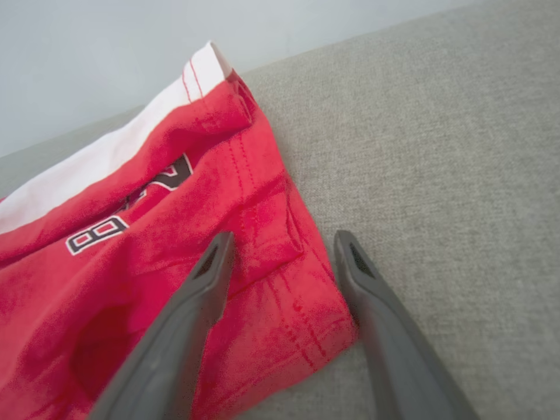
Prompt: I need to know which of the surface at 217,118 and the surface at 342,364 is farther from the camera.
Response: the surface at 217,118

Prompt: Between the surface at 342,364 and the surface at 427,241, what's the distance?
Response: about 43 mm

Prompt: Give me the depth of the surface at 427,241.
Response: about 81 mm

